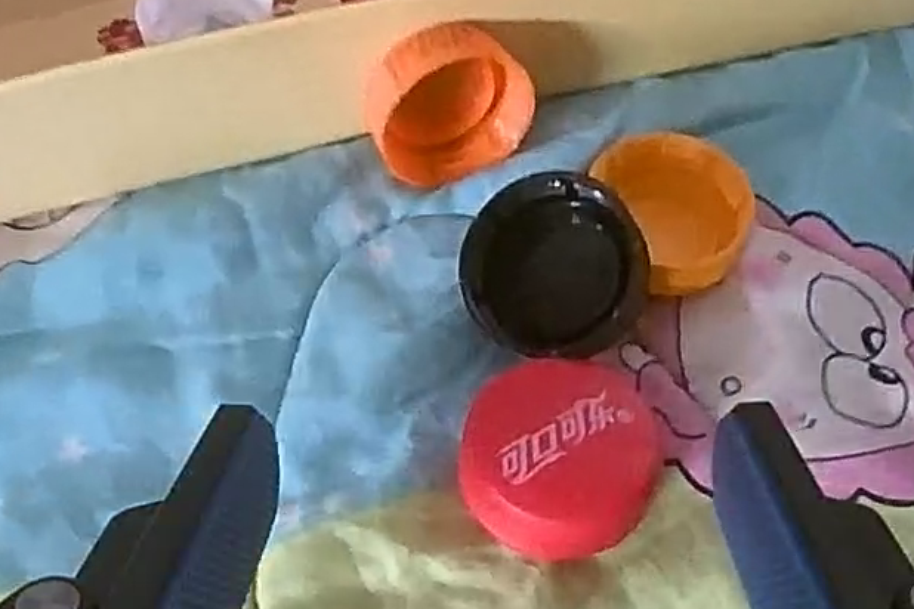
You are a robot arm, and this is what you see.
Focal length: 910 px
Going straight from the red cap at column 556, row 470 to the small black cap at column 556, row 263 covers 3.5 centimeters.
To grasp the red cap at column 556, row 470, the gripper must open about 2.9 centimeters.
